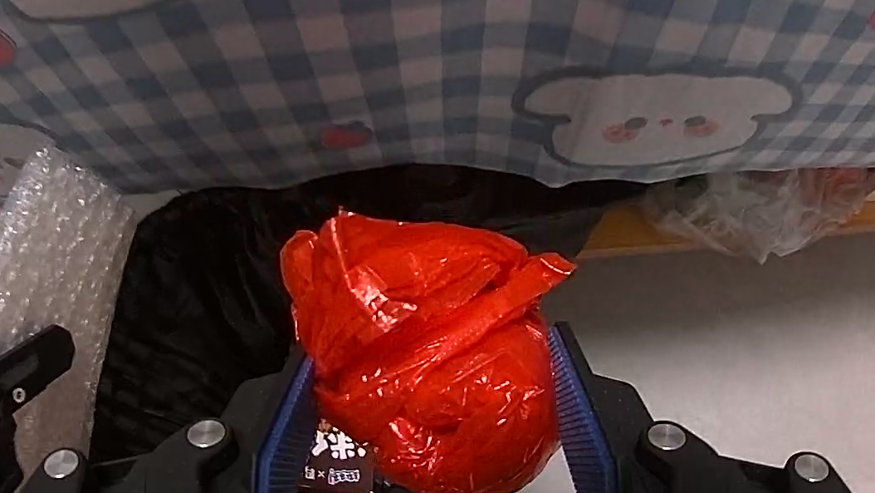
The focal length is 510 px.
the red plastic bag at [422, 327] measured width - 5.3 centimeters.
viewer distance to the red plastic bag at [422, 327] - 9.8 centimeters.
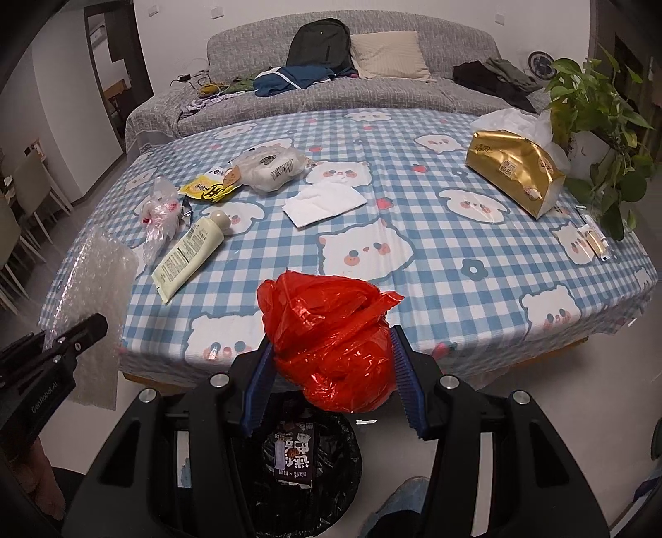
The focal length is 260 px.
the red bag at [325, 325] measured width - 5.1 centimeters.
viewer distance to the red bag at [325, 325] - 9.5 centimeters.
